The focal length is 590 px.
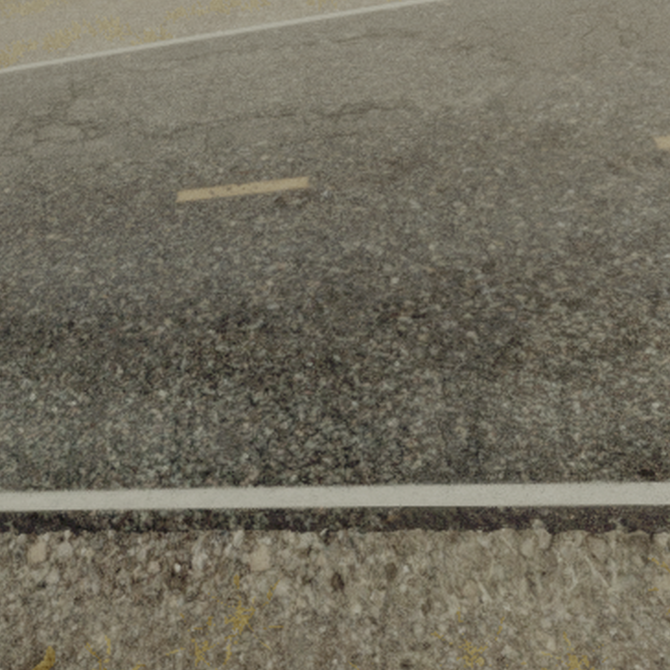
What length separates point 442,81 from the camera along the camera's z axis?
299 inches

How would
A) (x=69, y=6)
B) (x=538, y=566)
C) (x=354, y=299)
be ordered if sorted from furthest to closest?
1. (x=69, y=6)
2. (x=354, y=299)
3. (x=538, y=566)

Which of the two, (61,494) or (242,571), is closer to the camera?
(242,571)

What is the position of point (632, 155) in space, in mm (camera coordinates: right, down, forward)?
(2877, -1713, 6485)

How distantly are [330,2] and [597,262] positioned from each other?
6245 millimetres

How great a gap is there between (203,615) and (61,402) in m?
2.46

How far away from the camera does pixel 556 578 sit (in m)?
4.33

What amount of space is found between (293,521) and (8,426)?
9.62 ft

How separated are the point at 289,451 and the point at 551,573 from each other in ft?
7.09

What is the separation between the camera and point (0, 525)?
4.77 meters

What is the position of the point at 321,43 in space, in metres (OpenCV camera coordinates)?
(-0.26, -3.89, 8.53)

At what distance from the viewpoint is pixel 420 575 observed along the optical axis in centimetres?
439

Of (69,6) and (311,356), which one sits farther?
(69,6)

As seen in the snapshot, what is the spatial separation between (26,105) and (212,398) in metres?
6.08

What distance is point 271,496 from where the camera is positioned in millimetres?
4700

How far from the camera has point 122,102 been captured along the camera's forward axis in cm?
820

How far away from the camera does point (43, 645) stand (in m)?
4.22

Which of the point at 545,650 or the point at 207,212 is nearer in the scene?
the point at 545,650

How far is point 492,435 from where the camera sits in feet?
15.9

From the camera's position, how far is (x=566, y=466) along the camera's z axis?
4684mm

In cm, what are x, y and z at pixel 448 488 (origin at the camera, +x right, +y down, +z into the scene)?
(86, 123, 464)

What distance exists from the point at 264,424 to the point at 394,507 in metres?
1.31

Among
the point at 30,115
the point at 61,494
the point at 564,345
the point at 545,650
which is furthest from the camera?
the point at 30,115
